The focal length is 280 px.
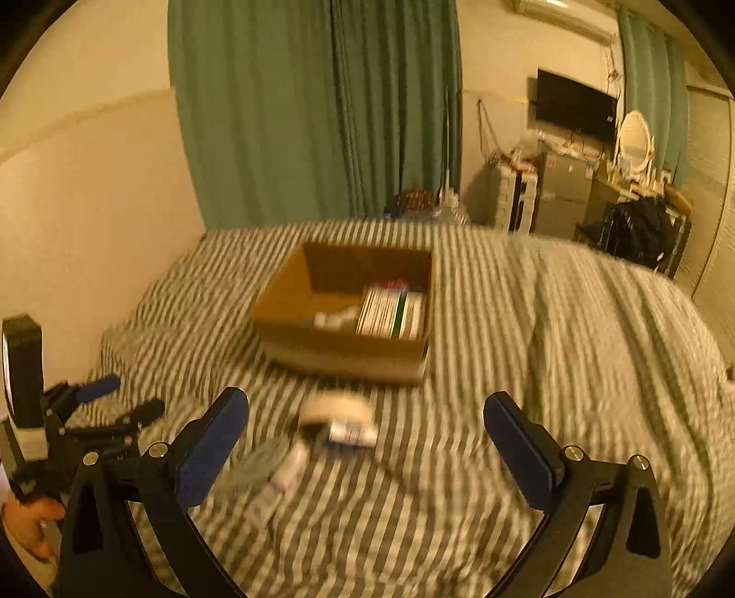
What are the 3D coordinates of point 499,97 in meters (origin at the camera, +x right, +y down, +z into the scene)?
(0.967, -1.539, 1.477)

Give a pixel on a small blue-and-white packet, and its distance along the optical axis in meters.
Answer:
(352,433), 0.263 meters

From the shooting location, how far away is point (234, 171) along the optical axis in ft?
3.010

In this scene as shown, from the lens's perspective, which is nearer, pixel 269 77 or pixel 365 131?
pixel 269 77

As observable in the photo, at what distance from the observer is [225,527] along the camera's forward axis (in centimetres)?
20.9

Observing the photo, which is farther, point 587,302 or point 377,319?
point 587,302

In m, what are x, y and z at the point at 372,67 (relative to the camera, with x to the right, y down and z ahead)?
(0.037, -1.813, 1.562)

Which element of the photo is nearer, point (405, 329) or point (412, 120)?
point (405, 329)

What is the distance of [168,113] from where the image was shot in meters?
0.500

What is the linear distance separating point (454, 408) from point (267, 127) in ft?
4.263

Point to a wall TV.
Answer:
(574, 102)

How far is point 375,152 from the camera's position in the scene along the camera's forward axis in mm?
2019

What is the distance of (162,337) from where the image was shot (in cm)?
43.0

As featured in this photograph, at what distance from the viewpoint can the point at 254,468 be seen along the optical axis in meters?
0.275

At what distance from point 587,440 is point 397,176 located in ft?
7.462

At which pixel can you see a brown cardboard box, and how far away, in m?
[340,342], 0.319 m

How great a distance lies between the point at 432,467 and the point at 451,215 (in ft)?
5.110

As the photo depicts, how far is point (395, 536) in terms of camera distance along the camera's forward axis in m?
0.204

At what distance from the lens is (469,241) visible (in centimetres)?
57.9

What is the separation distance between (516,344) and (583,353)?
0.114 meters
